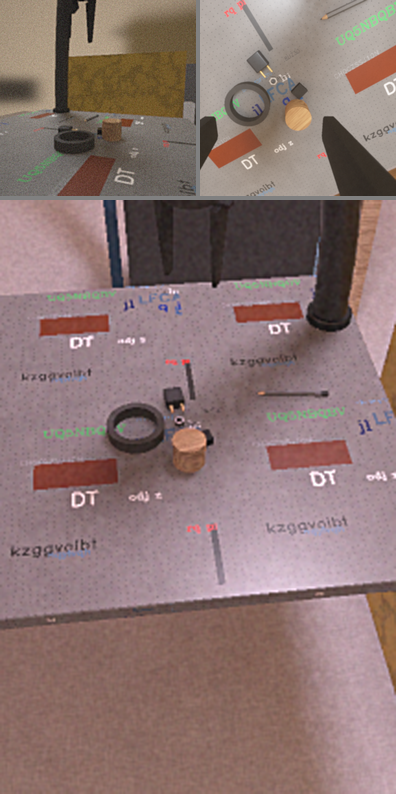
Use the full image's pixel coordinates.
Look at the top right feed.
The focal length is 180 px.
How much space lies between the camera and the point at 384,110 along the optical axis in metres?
0.43

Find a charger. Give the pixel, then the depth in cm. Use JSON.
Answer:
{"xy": [258, 62], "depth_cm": 35.2}

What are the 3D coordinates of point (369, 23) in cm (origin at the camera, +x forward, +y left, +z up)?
(37.1, -14.2, 15.0)

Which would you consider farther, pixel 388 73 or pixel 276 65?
pixel 388 73

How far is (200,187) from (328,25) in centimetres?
52.1

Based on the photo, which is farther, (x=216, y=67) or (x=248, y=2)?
(x=216, y=67)

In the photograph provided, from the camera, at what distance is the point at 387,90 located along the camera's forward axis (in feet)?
1.37

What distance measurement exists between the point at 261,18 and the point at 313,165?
0.37m

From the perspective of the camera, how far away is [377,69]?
40.1 cm

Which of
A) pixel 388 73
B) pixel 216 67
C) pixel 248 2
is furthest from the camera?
pixel 388 73

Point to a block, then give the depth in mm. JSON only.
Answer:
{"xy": [299, 90], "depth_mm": 385}

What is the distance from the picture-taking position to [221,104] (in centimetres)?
39.6

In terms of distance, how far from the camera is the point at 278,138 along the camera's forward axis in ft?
1.43

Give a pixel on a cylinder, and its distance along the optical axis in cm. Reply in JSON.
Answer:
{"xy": [297, 115], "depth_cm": 36.5}

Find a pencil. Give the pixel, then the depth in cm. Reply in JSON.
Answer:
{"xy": [342, 9], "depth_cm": 34.9}

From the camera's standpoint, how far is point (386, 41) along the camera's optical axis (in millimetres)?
385

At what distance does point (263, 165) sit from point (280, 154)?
57mm

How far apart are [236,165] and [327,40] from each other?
1.236 ft

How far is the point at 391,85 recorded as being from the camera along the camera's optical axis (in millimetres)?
416

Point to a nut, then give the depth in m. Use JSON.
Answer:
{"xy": [272, 83], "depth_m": 0.383}

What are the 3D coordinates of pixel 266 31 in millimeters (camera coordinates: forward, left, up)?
(357, 66, 135)

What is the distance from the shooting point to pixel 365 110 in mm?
429
